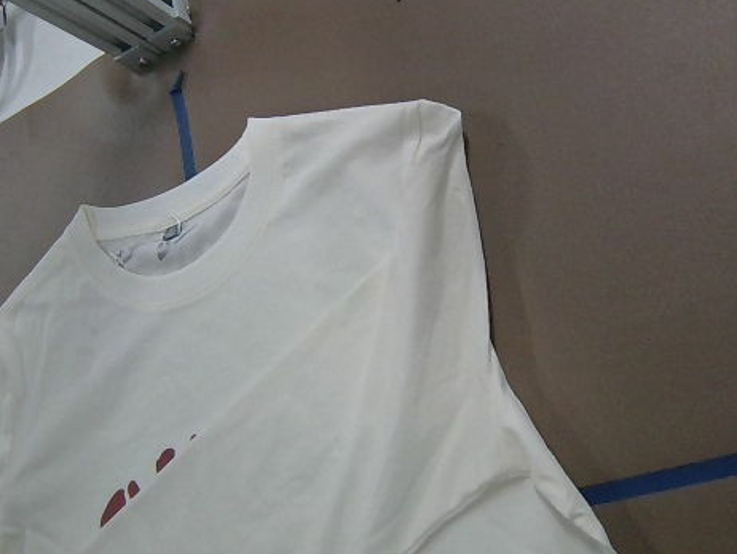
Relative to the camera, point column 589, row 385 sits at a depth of 380 millimeters.
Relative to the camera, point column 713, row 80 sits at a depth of 372 millimeters.
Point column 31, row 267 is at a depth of 613 millimeters.
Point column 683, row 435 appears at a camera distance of 353 millimeters.
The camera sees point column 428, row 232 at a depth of 440 millimeters.
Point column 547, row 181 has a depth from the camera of 410 millimeters.
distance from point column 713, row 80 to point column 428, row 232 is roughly 176 millimeters
